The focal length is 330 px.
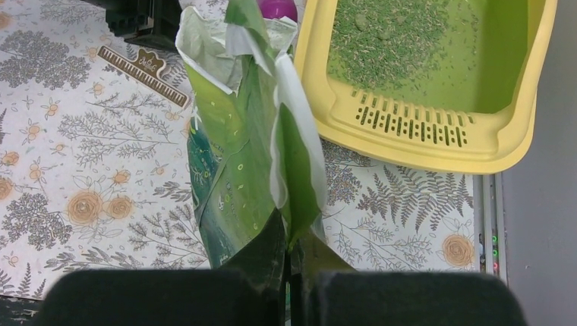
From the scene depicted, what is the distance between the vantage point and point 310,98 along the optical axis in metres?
0.351

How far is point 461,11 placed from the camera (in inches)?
20.41

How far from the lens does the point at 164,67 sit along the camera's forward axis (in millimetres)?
462

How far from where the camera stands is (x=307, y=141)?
0.119m

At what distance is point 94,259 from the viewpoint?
0.378m

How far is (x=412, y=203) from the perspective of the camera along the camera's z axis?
424 millimetres

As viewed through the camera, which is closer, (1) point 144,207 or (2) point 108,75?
(1) point 144,207

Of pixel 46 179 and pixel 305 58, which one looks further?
pixel 46 179

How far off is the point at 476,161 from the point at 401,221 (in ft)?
0.390

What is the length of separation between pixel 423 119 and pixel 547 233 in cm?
22.1

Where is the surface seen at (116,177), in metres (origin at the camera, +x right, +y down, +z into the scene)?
(-0.215, 0.019, 0.410)

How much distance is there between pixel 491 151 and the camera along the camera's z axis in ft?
1.114

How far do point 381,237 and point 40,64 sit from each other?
51.1 cm

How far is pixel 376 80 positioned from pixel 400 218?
197 mm

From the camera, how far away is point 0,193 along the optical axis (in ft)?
1.294

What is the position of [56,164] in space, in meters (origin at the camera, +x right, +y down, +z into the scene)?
(-0.290, 0.002, 0.410)

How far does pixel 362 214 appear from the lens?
415 mm

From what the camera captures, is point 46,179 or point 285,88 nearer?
point 285,88

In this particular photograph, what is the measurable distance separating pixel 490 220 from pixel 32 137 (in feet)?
1.982

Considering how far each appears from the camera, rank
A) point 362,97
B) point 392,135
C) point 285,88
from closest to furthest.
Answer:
point 285,88
point 392,135
point 362,97

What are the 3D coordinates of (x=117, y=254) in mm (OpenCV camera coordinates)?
(-201, 108, 382)

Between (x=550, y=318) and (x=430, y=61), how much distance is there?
0.365 meters

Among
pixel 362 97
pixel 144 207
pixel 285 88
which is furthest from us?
pixel 144 207
